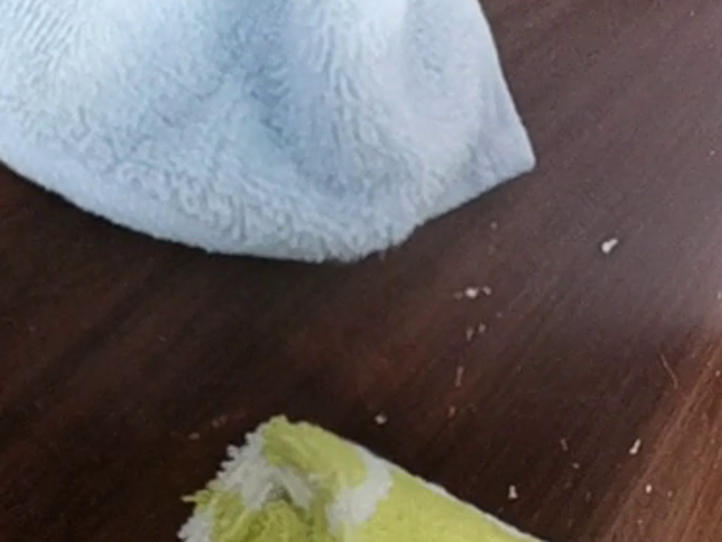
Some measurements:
Depth ordering question: the spot at [446, 217] in front of the spot at [560, 155] relative to the camera?
yes
please estimate depth for the spot at [602, 442]
~173mm
Give the range difference of the spot at [653, 240] relative to the spot at [262, 177].
~103mm
Judging by depth only, is the spot at [618, 260] nearer to the viewer than the spot at [202, 273]?
no
